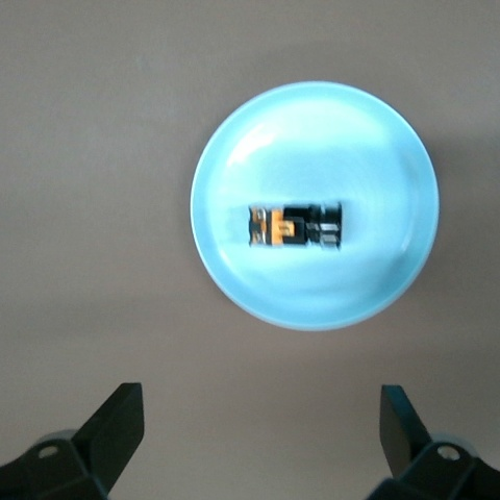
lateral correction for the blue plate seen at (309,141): Right.
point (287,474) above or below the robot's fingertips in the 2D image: Below.
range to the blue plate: 30.3cm.
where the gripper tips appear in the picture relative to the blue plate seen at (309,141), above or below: Below.
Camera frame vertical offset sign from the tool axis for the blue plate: Up.
